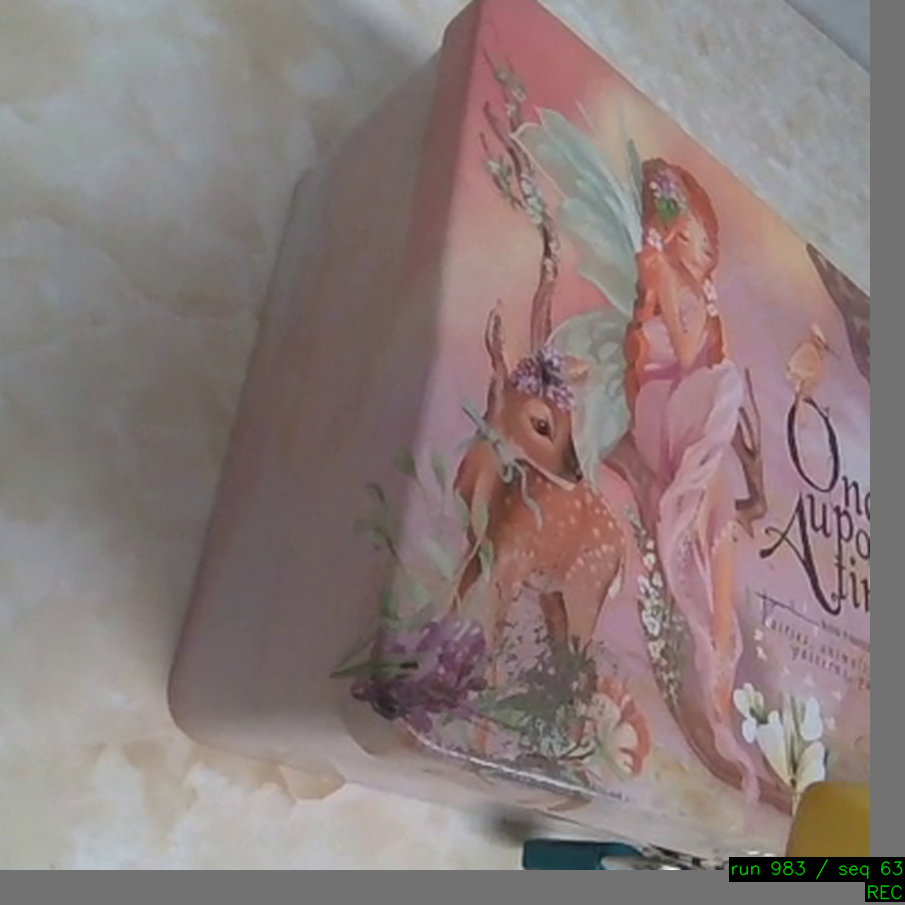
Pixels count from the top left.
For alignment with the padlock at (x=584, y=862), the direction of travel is right.
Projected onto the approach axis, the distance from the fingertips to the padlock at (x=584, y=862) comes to 9.8 centimetres.
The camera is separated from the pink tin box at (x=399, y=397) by 16.5 centimetres.
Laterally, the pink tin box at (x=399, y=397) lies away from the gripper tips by 0.5 centimetres right.
